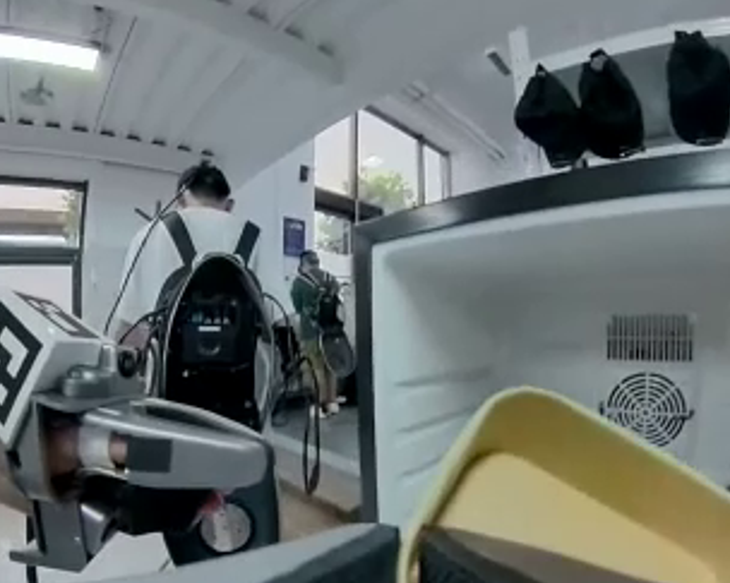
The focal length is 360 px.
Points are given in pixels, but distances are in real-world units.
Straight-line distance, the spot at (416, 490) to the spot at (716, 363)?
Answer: 32.6 centimetres.
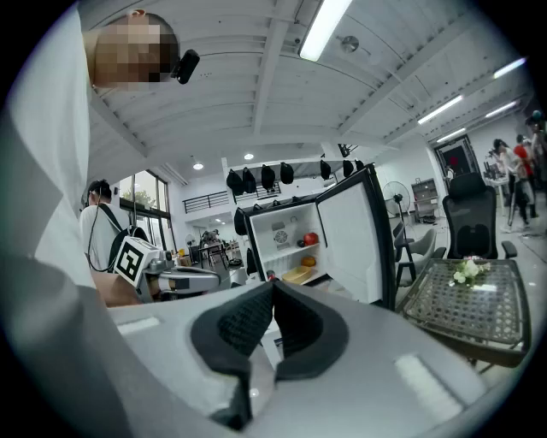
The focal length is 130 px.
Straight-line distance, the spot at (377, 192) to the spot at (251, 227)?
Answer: 52.7 centimetres.
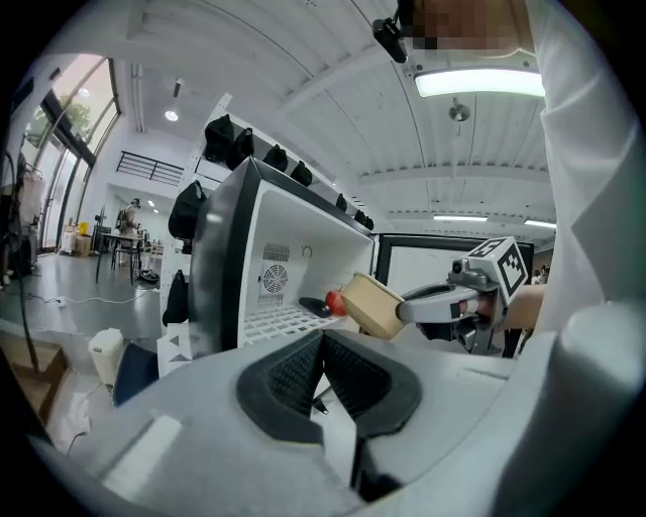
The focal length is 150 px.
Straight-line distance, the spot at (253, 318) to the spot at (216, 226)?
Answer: 24.5 centimetres.
